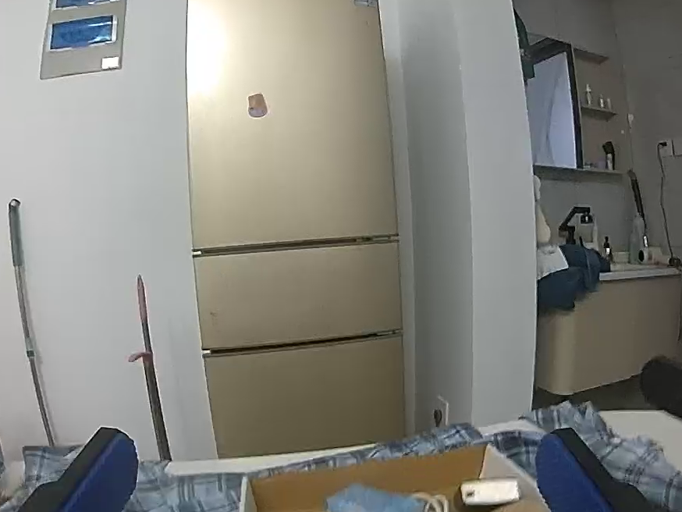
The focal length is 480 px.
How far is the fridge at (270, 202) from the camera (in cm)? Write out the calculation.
Physical size: about 51.1 cm
Edges: (191, 208), (394, 195)
Apparent size = sqrt((394 - 191)^2 + (208 - 195)^2) = 203 px
Distance = focal length * physical size / apparent size = 480 * 51.1 / 203 = 120.8 cm
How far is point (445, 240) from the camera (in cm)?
154.0
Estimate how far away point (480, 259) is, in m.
1.381
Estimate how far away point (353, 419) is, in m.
1.257
